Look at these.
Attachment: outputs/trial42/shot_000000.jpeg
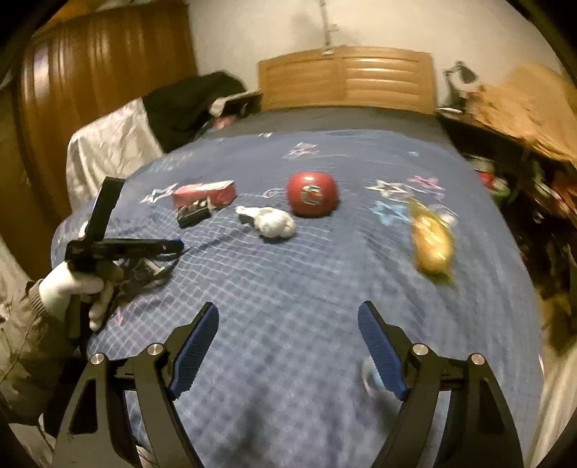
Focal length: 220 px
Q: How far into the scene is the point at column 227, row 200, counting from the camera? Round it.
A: Roughly 43cm
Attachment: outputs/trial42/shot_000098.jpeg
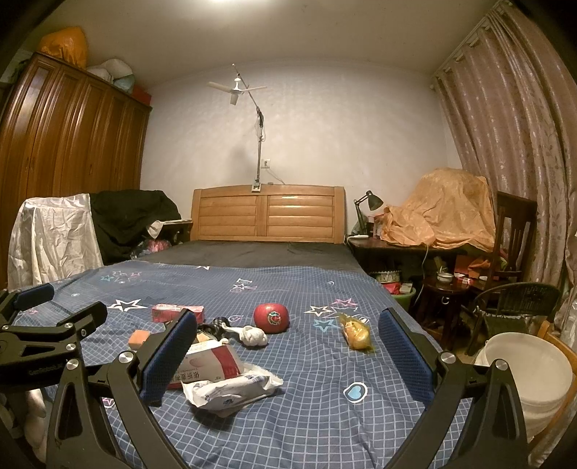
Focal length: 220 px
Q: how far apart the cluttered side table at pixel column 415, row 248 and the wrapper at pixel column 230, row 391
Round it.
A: Roughly 156cm
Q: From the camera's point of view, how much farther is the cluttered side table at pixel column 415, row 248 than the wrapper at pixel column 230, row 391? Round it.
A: Roughly 120cm
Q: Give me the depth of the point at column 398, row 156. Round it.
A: Roughly 213cm
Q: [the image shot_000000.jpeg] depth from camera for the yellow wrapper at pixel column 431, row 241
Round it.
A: Roughly 21cm
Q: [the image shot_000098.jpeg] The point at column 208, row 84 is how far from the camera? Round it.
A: Roughly 145cm
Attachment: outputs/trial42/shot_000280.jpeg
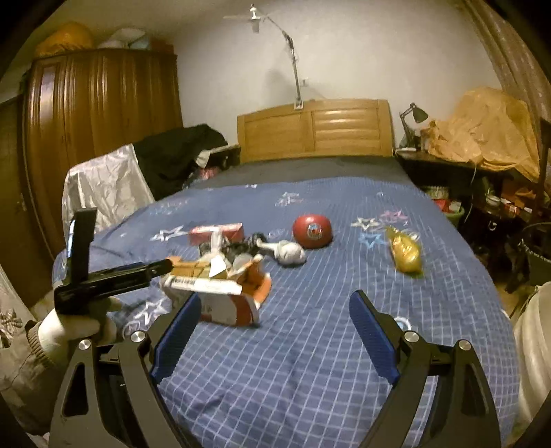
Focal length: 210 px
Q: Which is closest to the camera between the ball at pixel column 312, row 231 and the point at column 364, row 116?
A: The ball at pixel column 312, row 231
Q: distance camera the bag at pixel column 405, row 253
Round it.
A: Roughly 30cm
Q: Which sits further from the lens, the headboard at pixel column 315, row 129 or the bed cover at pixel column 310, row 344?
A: The headboard
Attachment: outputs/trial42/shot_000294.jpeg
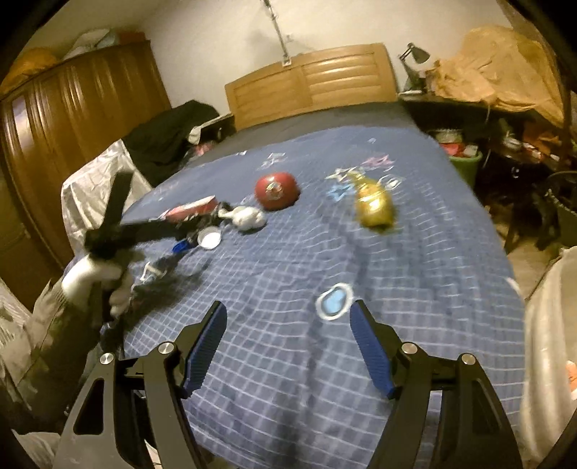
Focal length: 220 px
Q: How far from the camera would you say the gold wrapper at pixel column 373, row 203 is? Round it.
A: Roughly 27cm
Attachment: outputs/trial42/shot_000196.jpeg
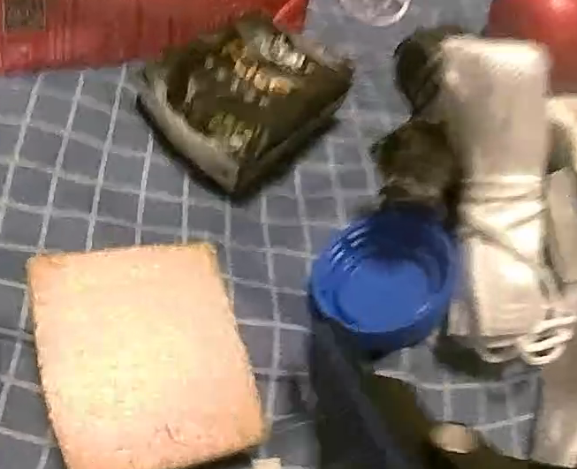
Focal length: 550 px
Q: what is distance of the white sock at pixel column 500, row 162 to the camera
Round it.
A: Roughly 13cm
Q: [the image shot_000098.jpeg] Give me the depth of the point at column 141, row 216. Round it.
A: Roughly 190cm
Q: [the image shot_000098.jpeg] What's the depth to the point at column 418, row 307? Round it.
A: Roughly 138cm
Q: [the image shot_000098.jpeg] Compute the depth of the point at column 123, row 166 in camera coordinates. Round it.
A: Roughly 218cm
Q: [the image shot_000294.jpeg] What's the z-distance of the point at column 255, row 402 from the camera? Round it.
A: Roughly 15cm
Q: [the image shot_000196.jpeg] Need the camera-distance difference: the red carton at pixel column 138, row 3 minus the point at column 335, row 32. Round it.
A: Roughly -8cm
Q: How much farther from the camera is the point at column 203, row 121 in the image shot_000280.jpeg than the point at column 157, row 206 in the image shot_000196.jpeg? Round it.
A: 231cm
